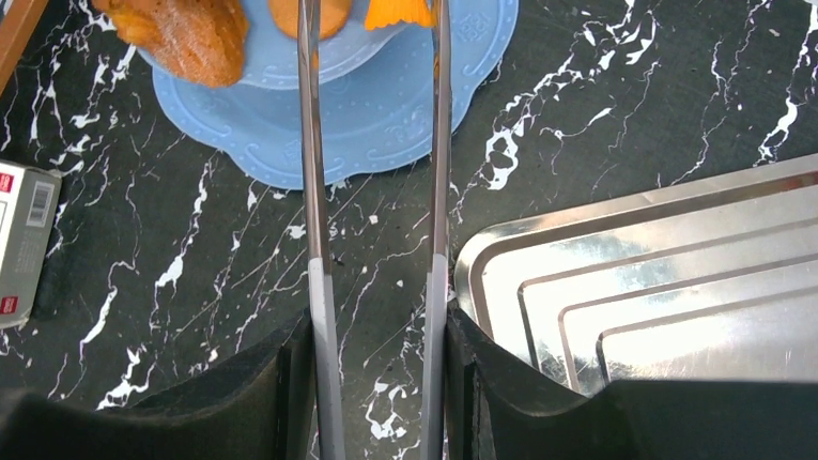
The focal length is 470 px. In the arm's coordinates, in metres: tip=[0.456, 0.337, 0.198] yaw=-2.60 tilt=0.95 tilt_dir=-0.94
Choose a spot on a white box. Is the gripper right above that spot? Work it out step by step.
White box: pixel (5, 193)
Going straight down, the gripper lands at: (420, 303)
Error right in the picture ≈ -0.282 m
Error up in the picture ≈ 0.076 m
Picture right, in the arm's axes = (cos(yaw), sin(yaw)) = (cos(-2.60), sin(-2.60)) = (-0.857, -0.516)
Picture up, in the arm's axes = (-sin(yaw), cos(yaw)) = (0.516, -0.857)
Move = error right * picture right + error up * picture up = -0.282 * (-0.857, -0.516) + 0.076 * (0.516, -0.857) = (0.281, 0.080) m
New position = tip + move = (0.456, 0.337) + (0.281, 0.080) = (0.737, 0.417) m
Length of the move = sqrt(0.281^2 + 0.080^2) = 0.292 m
Lined up (within 0.02 m)? 0.292 >= 0.02, so no
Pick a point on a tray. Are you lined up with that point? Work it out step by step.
Tray: pixel (682, 282)
Going straight down, the gripper lands at: (420, 303)
Error right in the picture ≈ 0.175 m
Error up in the picture ≈ 0.013 m
Picture right, in the arm's axes = (cos(yaw), sin(yaw)) = (cos(-2.60), sin(-2.60)) = (-0.857, -0.516)
Picture up, in the arm's axes = (-sin(yaw), cos(yaw)) = (0.516, -0.857)
Move = error right * picture right + error up * picture up = 0.175 * (-0.857, -0.516) + 0.013 * (0.516, -0.857) = (-0.143, -0.101) m
New position = tip + move = (0.456, 0.337) + (-0.143, -0.101) = (0.313, 0.236) m
Length of the move = sqrt((-0.143)^2 + (-0.101)^2) = 0.175 m
Lined up (within 0.02 m)? 0.175 >= 0.02, so no
